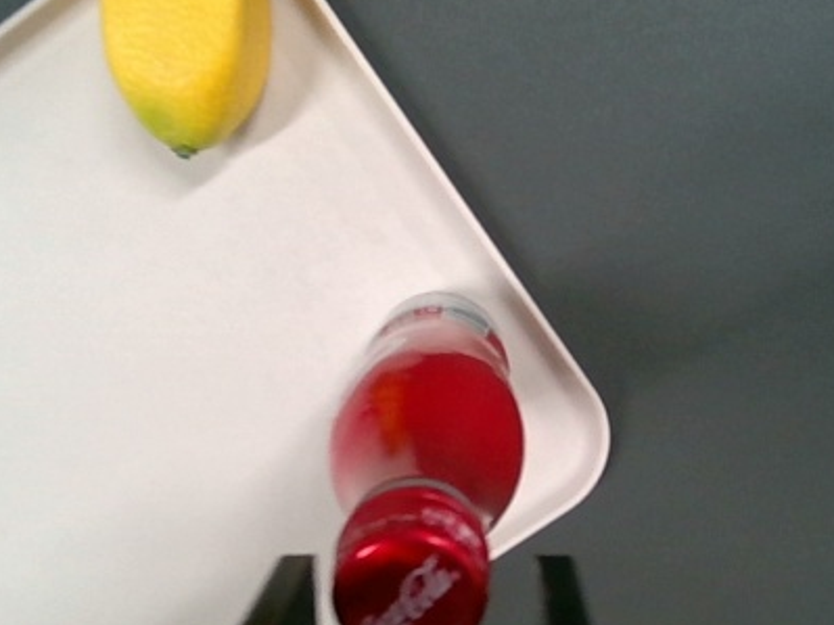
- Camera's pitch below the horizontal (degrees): 81 deg
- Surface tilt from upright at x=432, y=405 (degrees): 23 deg
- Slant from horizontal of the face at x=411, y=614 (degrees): 1 deg
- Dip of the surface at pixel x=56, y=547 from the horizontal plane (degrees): 0 deg
